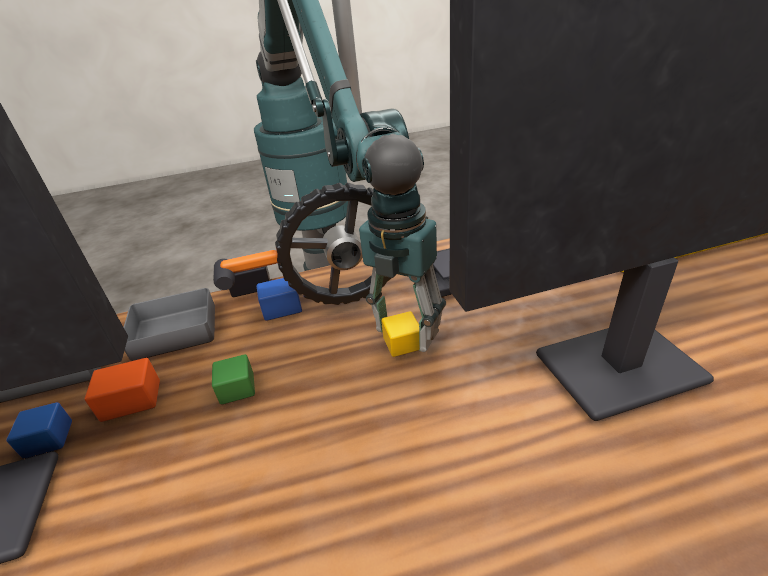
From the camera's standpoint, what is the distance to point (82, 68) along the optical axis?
3.456 m

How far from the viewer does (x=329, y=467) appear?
644mm

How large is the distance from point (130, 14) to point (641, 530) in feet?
14.035

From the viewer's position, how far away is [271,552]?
0.556 m

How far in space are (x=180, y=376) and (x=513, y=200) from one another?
663 millimetres

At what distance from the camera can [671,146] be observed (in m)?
0.508

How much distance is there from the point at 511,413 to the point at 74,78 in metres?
4.208

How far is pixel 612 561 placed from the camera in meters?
0.516

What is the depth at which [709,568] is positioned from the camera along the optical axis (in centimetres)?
50.2

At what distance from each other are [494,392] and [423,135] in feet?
13.146

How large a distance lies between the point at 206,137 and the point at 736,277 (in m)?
4.027

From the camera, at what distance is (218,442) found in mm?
696

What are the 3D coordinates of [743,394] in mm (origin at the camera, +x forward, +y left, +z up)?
(687, -549, -163)

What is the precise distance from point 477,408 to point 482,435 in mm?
50

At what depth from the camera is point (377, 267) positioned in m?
0.699

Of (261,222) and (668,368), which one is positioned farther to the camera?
(261,222)

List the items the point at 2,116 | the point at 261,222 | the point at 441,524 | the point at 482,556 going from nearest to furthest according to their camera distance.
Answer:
the point at 2,116 < the point at 482,556 < the point at 441,524 < the point at 261,222

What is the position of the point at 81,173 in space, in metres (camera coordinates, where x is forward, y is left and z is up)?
(3.839, 2.581, 0.977)

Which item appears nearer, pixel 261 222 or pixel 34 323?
pixel 34 323

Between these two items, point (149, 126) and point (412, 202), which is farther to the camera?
point (149, 126)

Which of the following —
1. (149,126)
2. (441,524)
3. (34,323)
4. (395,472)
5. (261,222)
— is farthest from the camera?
(149,126)

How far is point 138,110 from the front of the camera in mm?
3711

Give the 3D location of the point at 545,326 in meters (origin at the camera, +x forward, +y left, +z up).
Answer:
(0.849, -0.305, -0.073)
